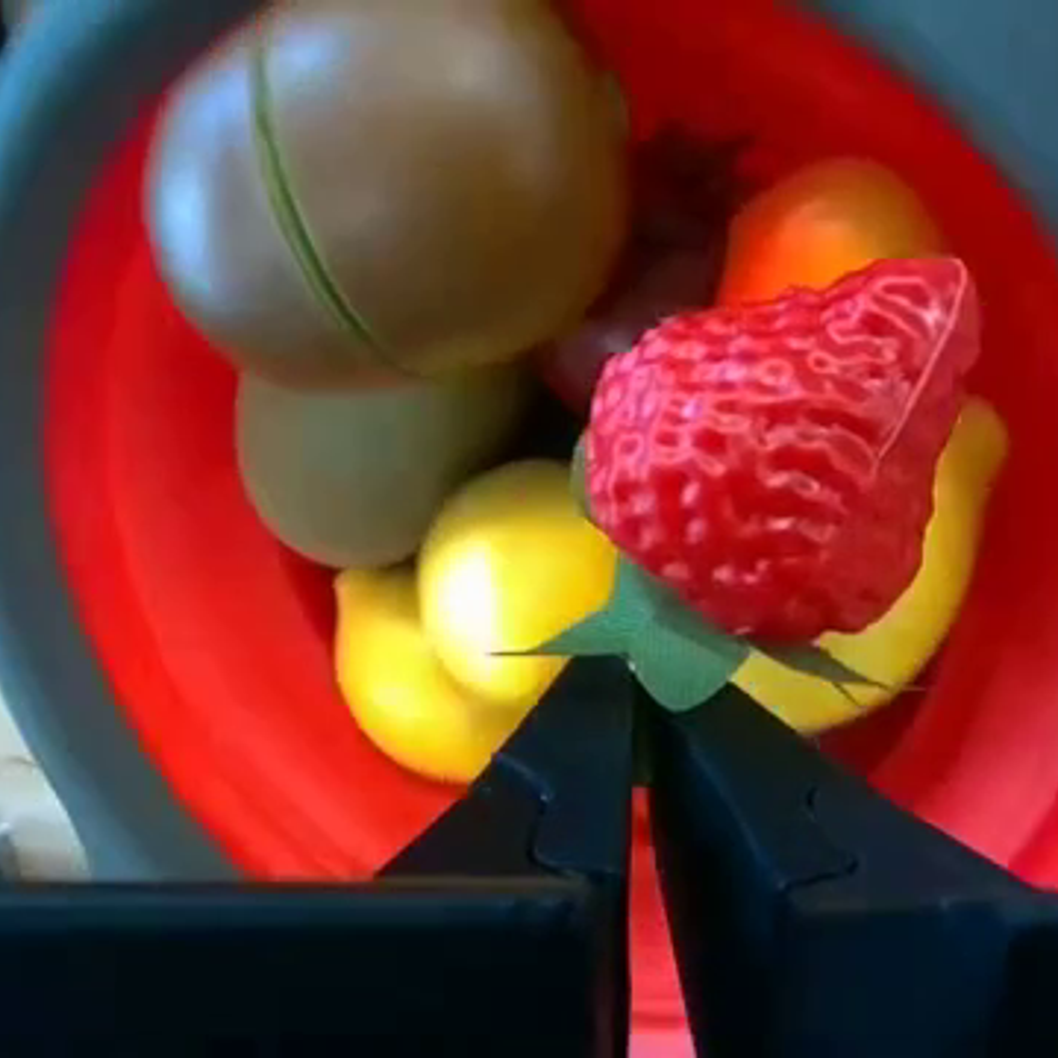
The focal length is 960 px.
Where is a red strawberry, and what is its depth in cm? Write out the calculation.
Pixel: (777, 407)
Edge pixels: (594, 518), (952, 423)
Size in pixels = √((952 - 594)² + (518 - 423)²) = 370 px
True size ≈ 3.4 cm
Distance = focal length · true size / size in pixels = 960 · 3.4 / 370 = 8.8 cm
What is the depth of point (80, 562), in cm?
18.4
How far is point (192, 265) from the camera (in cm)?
11.9
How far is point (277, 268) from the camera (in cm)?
11.5
